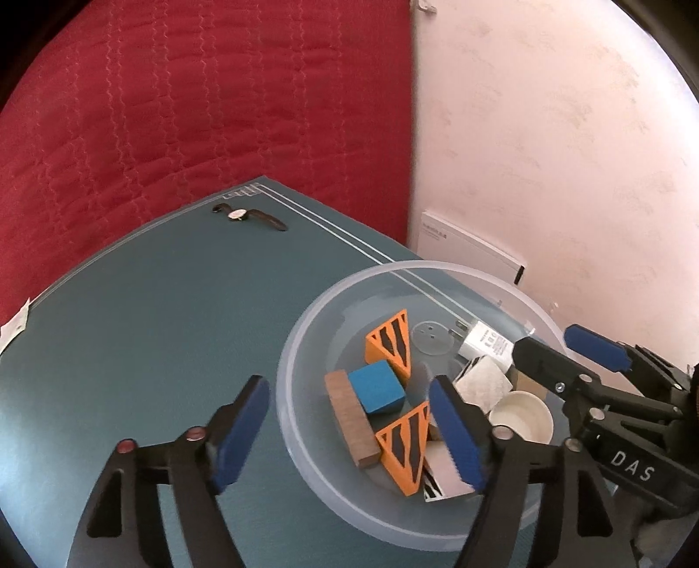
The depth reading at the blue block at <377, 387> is six inches.
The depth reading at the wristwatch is fifteen inches.
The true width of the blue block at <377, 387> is one inch.
